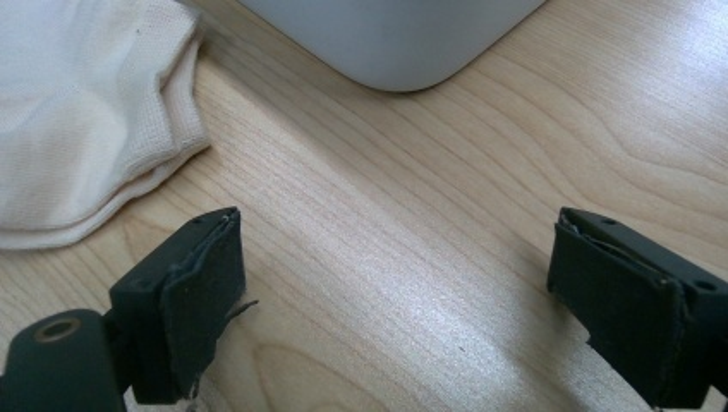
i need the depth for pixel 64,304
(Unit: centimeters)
10.0 cm or so.
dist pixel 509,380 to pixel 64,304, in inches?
About 4.6 in apart.
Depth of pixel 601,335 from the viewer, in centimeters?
Roughly 7.3 cm from the viewpoint.
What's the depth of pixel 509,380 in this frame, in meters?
Somewhere near 0.090 m.
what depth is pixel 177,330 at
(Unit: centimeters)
6.1 cm or so.
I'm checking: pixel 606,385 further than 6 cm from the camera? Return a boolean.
True
